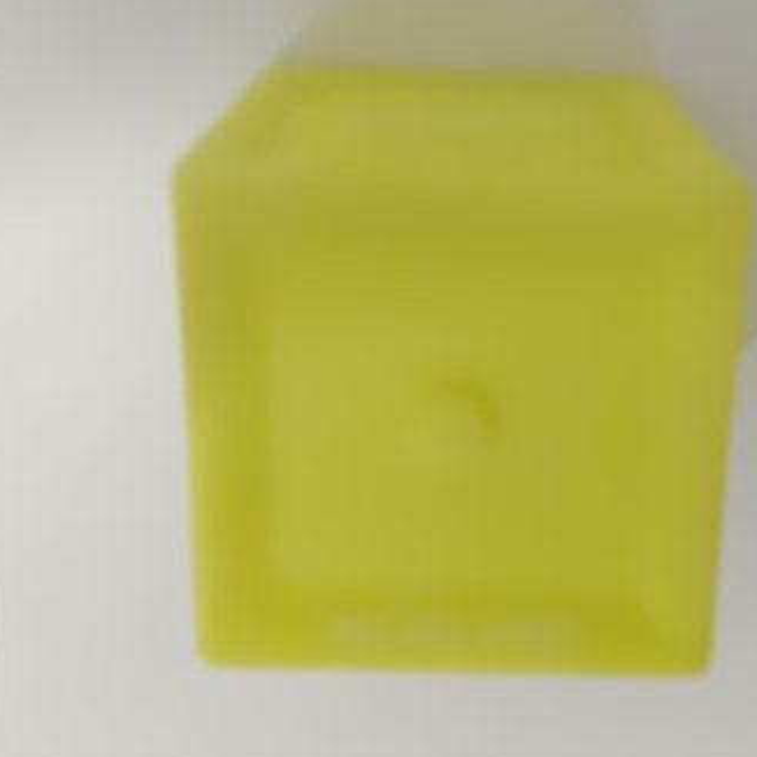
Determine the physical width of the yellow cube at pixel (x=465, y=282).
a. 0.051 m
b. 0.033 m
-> a
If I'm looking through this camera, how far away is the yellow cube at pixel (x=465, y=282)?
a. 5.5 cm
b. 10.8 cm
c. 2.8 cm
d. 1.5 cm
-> b
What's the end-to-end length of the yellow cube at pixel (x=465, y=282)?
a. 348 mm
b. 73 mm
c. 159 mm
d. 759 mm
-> b
